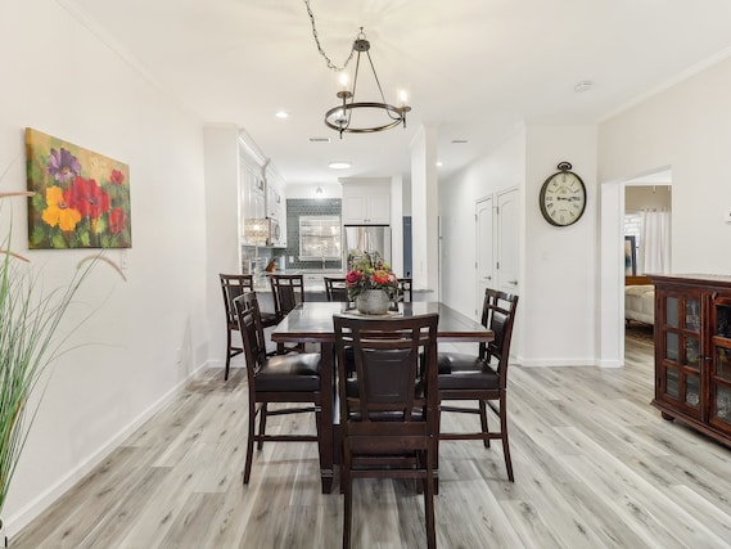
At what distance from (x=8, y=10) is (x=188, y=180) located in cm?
215

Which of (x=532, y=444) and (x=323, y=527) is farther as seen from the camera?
(x=532, y=444)

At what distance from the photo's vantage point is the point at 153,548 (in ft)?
5.83

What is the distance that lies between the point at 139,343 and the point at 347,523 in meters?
2.08

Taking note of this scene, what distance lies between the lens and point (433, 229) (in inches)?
177

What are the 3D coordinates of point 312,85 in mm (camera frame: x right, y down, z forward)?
(-438, -1549, 3394)

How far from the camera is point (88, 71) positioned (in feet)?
7.90

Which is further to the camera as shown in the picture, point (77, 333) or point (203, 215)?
point (203, 215)

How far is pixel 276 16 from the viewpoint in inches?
95.1

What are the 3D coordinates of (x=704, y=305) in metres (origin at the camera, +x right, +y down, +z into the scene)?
(2.24, 0.20, 2.86)

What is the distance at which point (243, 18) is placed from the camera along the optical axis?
2.43m

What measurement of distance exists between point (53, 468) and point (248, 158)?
3.91 metres

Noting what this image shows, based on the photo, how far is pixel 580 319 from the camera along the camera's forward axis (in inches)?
184

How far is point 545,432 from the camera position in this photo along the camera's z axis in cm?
300

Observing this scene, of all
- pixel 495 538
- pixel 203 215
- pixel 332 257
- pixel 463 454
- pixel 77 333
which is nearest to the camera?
pixel 495 538

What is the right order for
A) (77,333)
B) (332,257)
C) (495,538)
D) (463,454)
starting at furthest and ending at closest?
(332,257) → (463,454) → (77,333) → (495,538)

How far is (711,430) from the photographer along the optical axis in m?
2.80

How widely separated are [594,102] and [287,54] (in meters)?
2.88

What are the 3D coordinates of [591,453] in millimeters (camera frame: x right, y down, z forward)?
(1427, 1131, 2702)

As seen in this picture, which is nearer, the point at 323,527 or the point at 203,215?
the point at 323,527

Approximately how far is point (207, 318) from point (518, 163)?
3.88 metres

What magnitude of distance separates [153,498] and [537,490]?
204cm

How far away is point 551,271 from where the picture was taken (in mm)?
4631
